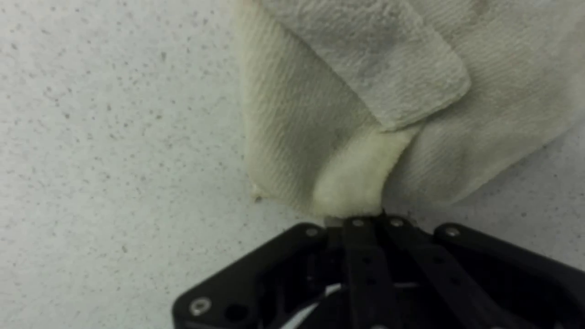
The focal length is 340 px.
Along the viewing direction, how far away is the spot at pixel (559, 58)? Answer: The camera is 13.9 centimetres from the spot at pixel (559, 58).
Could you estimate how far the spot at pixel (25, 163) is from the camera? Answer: The camera is 16.4 centimetres from the spot at pixel (25, 163).
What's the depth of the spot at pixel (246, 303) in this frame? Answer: The camera is 8.9 centimetres from the spot at pixel (246, 303).
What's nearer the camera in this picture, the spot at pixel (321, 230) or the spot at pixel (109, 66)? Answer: It looks like the spot at pixel (321, 230) is nearer.
